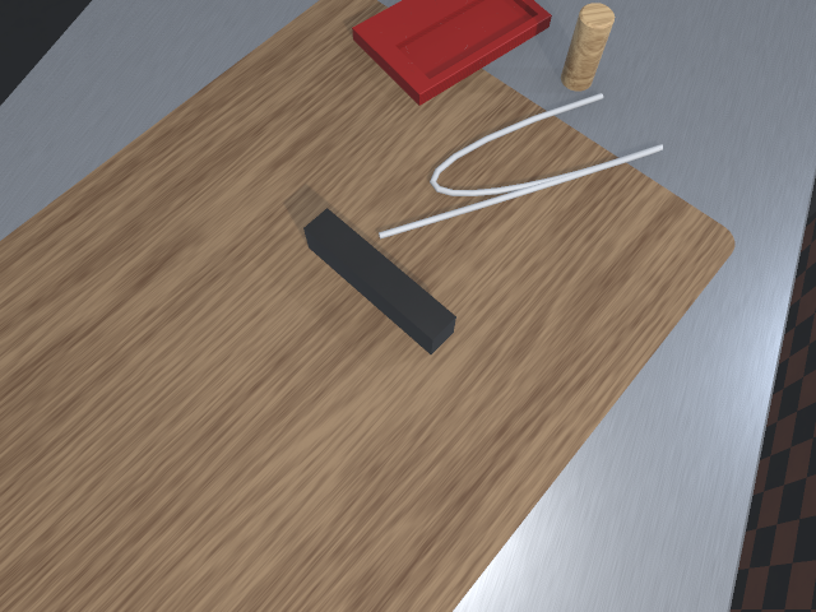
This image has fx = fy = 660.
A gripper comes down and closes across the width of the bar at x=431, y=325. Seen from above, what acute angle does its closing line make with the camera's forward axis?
43°.

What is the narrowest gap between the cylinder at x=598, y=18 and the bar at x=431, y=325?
7.5 inches.

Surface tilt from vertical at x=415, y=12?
90°.

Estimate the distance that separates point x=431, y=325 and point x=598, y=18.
8.8 inches.

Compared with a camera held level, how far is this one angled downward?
65°.

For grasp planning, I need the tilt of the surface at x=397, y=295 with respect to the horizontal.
0°.

